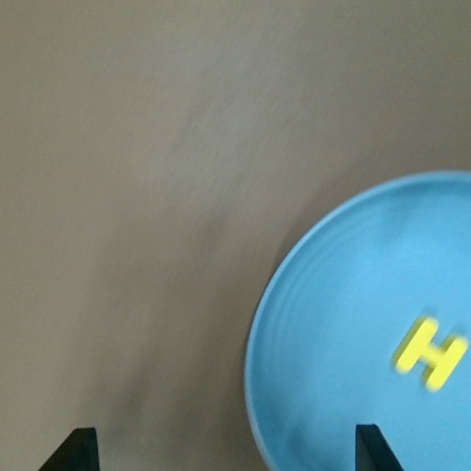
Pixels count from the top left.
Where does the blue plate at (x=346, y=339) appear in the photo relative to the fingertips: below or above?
In the photo, the blue plate at (x=346, y=339) is above the fingertips.
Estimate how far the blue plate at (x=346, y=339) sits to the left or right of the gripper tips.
6.0 centimeters right or so.
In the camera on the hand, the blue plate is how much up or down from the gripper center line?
Move 1.5 centimeters up.
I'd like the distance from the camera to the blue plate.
Roughly 23.6 centimeters.
